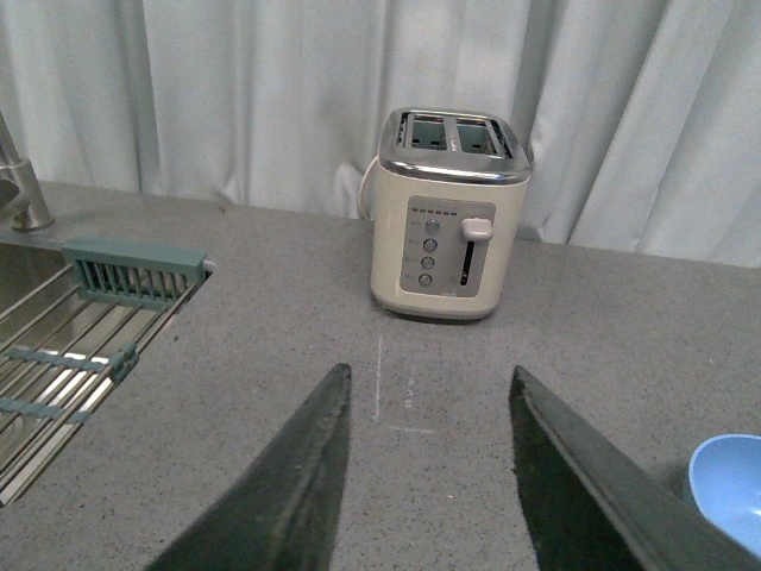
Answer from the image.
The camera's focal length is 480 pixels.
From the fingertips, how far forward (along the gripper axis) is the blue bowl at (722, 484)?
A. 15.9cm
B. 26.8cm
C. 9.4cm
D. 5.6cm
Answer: A
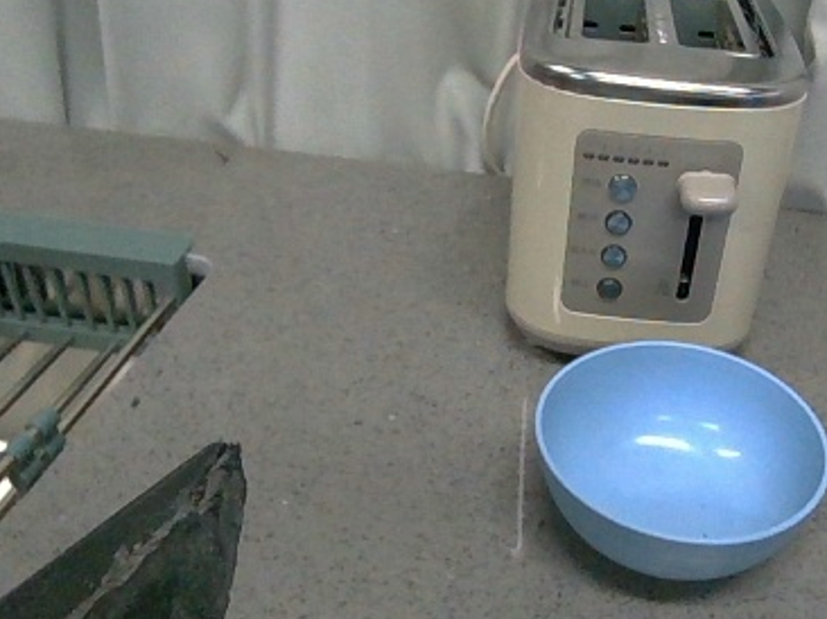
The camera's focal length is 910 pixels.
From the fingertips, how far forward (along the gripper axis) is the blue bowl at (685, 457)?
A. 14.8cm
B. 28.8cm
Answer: B
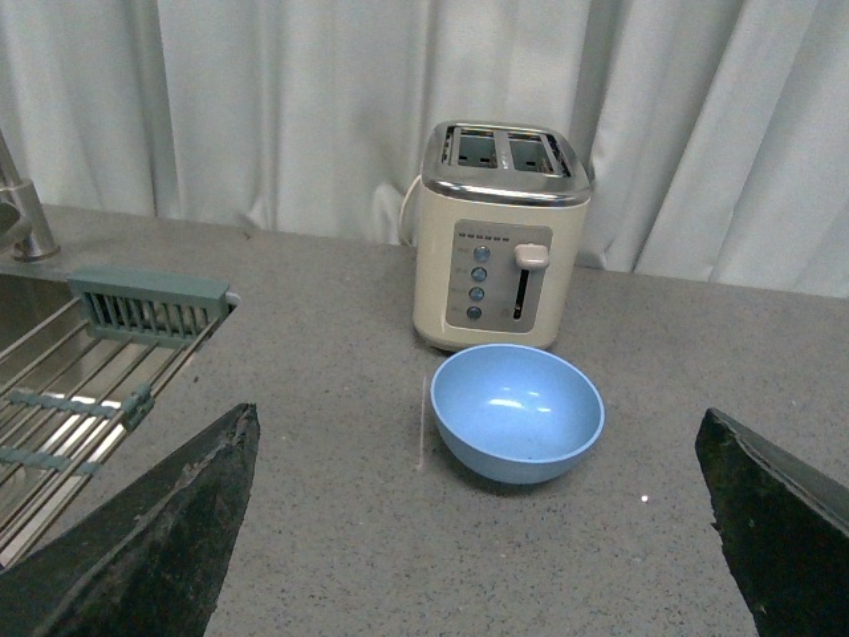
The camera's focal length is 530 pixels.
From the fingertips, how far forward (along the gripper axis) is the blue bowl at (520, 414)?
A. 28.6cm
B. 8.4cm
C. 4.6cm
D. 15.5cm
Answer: A
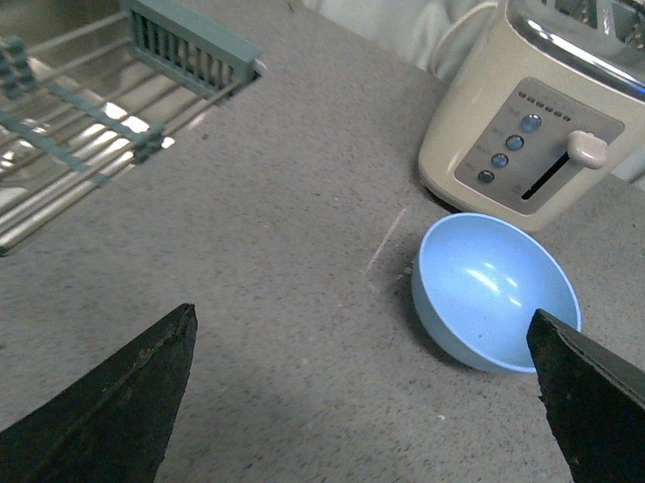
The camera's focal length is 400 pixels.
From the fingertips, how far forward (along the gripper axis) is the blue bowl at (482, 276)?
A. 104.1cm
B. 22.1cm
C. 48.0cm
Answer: B
